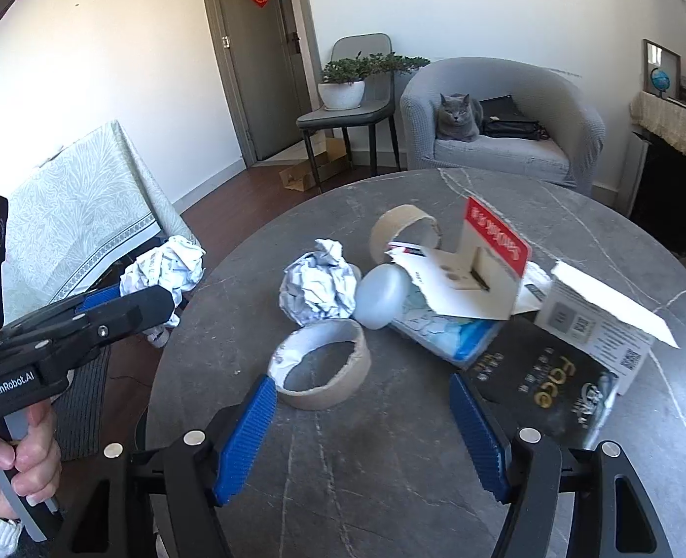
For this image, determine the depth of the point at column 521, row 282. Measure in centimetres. 13.3 cm
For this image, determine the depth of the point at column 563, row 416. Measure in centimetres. 9.6 cm
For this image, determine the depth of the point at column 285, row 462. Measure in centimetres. 12.7 cm
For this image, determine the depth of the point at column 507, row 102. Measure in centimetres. 101.4 cm
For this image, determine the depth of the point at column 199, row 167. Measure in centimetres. 194.1 cm
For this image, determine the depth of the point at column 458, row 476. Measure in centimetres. 10.7 cm
